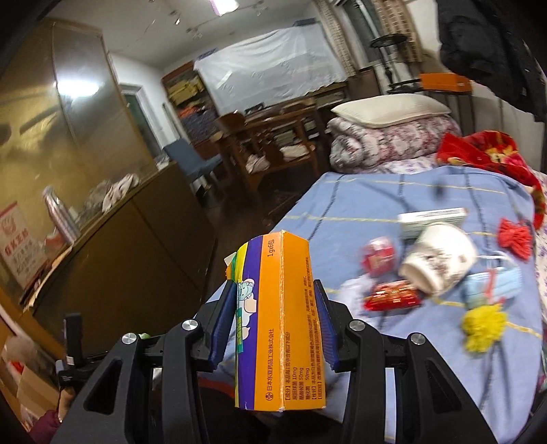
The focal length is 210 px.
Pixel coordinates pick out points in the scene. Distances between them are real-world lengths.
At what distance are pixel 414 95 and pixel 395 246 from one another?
3.976ft

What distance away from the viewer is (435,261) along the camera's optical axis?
171mm

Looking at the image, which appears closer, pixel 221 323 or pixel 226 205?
pixel 221 323

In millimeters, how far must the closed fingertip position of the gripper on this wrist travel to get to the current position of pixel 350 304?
110

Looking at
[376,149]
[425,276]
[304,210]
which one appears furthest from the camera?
[376,149]

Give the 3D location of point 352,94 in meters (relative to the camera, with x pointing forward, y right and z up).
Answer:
(2.457, 1.125, 2.035)

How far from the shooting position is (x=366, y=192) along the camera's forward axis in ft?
1.346

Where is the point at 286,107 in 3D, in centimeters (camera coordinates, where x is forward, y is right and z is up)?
(138.2, 8.0, 93.7)

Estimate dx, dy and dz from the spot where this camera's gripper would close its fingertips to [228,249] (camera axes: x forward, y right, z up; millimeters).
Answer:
(1286, -324, -78)

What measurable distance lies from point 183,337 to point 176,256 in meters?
0.953

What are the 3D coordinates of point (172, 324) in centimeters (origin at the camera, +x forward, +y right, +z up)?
(69.4, -40.1, -35.8)

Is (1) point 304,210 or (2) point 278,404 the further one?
(1) point 304,210

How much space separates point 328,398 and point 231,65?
3.344 meters

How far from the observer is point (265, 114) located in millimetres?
1385

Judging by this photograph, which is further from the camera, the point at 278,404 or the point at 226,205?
the point at 226,205

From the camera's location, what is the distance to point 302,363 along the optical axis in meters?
0.080

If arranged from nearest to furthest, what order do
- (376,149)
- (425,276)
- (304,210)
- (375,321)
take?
(425,276)
(375,321)
(304,210)
(376,149)

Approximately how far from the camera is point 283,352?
79mm

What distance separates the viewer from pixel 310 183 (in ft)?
6.076

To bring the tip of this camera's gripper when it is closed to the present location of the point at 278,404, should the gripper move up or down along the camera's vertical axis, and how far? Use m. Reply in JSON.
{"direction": "down", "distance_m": 0.031}

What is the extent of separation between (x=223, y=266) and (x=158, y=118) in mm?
2246

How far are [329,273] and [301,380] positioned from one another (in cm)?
22.0

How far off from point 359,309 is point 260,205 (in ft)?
3.786

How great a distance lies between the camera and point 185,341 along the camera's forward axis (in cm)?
6.5

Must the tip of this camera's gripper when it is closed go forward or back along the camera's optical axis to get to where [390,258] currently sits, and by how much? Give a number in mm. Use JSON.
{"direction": "forward", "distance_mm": 86}

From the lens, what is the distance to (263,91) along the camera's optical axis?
2483mm

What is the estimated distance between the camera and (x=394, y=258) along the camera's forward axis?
21.5 centimetres
